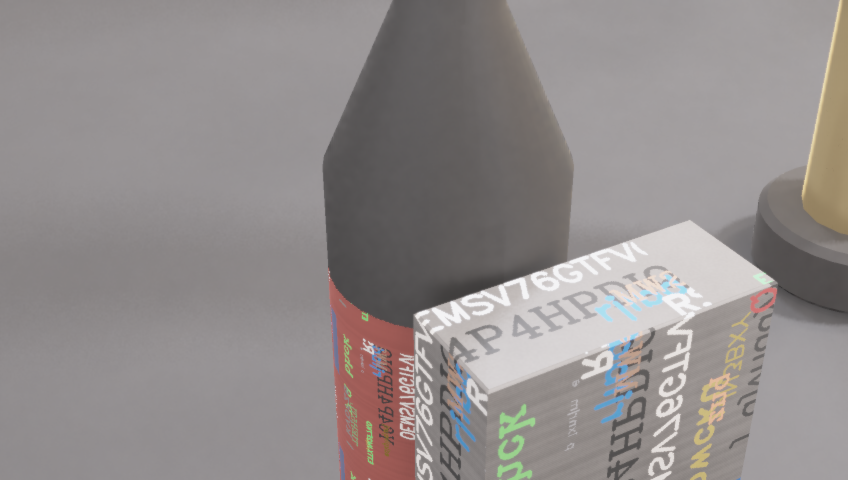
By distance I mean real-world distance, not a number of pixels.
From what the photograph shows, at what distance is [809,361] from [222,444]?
27.9 centimetres

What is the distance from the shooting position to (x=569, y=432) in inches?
12.88

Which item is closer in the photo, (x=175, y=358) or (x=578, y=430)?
(x=578, y=430)

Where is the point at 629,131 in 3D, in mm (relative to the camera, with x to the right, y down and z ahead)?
(132, -70, 773)

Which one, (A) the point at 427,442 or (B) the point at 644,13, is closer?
(A) the point at 427,442

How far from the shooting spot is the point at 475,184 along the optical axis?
0.332m

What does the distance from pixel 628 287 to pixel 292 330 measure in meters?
0.290

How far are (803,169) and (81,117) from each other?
45.4 cm

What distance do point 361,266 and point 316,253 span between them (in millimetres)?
307

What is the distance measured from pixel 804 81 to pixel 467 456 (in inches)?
23.25

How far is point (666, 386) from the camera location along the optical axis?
339 mm

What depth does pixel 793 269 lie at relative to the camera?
61.1cm

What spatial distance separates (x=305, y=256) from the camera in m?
0.655

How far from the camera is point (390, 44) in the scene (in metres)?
0.333

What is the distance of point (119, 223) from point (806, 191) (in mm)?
375

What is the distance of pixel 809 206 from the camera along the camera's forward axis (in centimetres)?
62.1

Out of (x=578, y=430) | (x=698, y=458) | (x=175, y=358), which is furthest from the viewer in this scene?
(x=175, y=358)

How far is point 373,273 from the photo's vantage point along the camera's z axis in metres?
0.350

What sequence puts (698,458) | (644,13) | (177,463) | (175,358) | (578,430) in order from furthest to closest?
(644,13) > (175,358) > (177,463) > (698,458) > (578,430)

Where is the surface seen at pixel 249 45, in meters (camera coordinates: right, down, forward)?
(-0.128, -0.143, 0.886)

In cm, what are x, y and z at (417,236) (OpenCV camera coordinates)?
(-0.2, -0.1, 33.6)

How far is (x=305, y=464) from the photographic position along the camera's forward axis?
1.708 ft
